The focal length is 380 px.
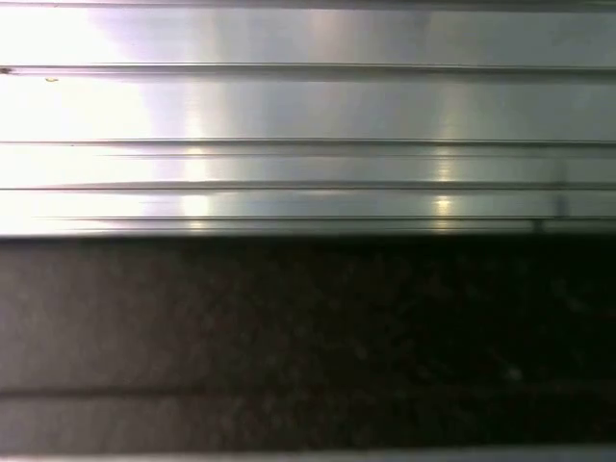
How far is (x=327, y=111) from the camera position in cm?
20.1

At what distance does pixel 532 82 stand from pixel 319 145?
119 mm

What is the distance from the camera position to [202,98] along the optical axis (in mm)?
200

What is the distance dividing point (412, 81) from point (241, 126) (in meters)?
0.094

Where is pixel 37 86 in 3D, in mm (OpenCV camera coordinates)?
(-142, -79, 198)

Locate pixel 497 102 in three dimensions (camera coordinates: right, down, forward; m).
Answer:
(0.101, -0.072, 0.202)

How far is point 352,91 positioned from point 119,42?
4.90 inches

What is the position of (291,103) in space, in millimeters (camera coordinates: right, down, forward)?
(-9, -70, 200)

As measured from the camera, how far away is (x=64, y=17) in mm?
195

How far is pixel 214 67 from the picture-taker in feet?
0.649

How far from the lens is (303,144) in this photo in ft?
0.681

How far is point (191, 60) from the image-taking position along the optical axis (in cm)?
19.8

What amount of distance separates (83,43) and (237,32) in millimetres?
81

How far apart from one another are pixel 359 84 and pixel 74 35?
15.1 centimetres

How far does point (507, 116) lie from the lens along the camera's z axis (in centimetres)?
20.3

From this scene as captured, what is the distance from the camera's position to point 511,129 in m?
0.204

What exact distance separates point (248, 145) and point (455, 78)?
4.57 inches

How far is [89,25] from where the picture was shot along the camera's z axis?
0.196 meters
